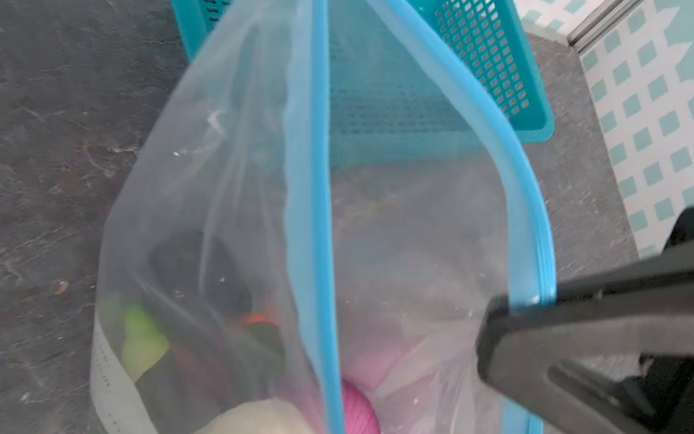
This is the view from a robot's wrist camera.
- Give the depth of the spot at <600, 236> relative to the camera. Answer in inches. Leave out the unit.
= 24
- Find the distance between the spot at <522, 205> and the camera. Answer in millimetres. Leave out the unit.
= 97
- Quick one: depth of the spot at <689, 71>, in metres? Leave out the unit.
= 0.61
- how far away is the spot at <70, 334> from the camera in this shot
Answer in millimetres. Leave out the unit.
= 342
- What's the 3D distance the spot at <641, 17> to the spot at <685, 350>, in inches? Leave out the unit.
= 32
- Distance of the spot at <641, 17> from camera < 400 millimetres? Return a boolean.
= False
